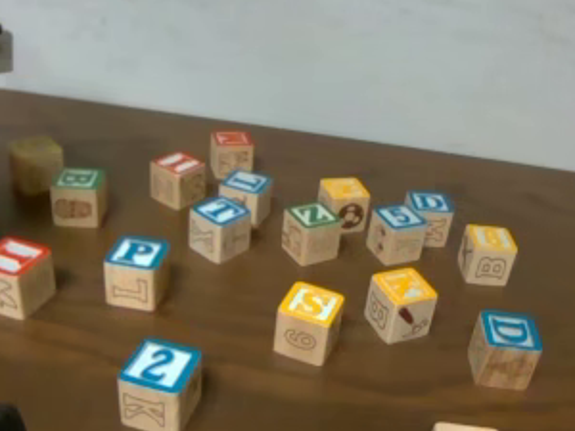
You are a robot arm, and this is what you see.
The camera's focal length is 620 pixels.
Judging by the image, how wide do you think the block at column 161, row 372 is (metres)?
0.039 metres

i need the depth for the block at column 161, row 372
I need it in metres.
0.283 metres

